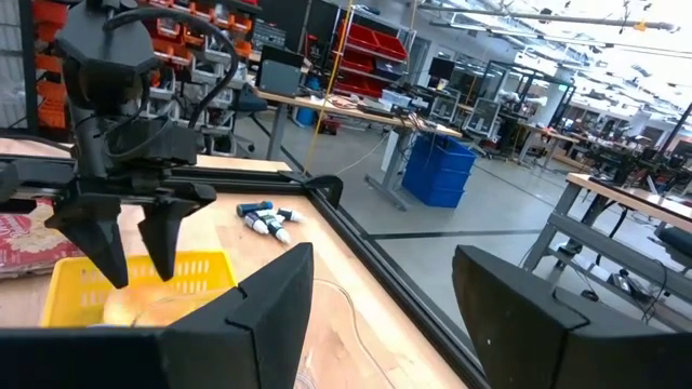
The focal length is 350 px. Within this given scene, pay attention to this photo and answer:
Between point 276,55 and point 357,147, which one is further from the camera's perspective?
point 357,147

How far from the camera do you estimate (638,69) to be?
177.03 inches

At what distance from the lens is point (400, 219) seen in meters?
2.833

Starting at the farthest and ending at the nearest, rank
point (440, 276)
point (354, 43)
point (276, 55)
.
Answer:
1. point (354, 43)
2. point (440, 276)
3. point (276, 55)

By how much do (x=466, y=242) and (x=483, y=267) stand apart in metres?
2.884

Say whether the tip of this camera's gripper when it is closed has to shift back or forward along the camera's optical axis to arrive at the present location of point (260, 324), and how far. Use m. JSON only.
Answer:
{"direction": "back", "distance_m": 0.048}

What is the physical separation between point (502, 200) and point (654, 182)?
185.2 centimetres

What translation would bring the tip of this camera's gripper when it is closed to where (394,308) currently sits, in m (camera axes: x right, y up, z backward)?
(0.054, -0.137, -0.374)

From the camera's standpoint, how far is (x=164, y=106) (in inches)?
77.24

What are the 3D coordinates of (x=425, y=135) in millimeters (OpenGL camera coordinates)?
(716, 559, -3217)

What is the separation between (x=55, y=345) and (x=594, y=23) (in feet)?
19.648

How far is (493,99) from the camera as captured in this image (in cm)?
537.1

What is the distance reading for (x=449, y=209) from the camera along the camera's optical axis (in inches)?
133.11

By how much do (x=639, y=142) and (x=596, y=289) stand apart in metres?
3.209

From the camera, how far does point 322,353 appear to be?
0.377 meters

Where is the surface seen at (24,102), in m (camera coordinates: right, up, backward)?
(-1.883, 0.548, -2.010)

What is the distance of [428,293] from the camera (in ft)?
6.645

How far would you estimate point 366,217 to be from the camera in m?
2.693

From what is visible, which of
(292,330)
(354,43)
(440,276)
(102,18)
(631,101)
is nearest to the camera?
(292,330)

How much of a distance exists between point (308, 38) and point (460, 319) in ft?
12.059

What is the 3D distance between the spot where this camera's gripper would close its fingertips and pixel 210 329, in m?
0.062

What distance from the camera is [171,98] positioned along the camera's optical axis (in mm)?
1962

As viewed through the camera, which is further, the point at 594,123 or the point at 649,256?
the point at 594,123

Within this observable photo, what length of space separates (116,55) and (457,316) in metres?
1.959

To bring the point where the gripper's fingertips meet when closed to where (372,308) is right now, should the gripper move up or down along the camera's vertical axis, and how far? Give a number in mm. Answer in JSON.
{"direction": "down", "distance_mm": 133}

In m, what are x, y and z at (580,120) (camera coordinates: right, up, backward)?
(3.460, 1.128, -5.148)

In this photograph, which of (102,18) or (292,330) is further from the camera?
(102,18)
